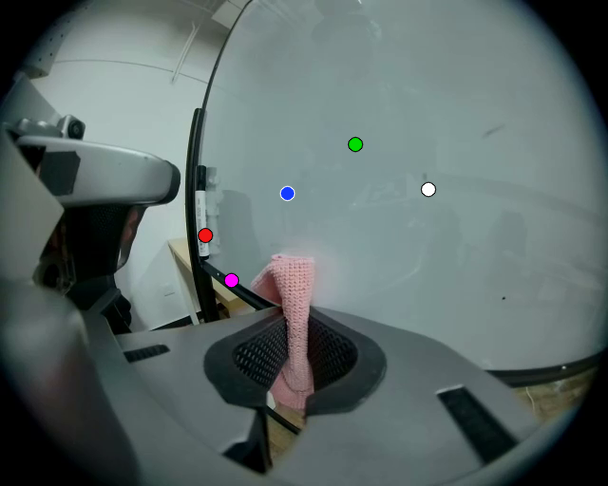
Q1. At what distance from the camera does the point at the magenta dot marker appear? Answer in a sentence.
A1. The depth is 6.8in.

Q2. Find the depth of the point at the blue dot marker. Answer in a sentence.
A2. Its depth is about 4.1in.

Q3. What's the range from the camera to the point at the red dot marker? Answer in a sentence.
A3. I'd say 7.6in.

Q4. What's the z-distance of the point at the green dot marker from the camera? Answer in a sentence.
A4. It's roughly 2.8in from the lens.

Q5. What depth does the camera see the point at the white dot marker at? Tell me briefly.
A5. Approximately 2.2in.

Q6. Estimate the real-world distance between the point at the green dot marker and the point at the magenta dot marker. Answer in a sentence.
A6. The distance is about 7.6in.

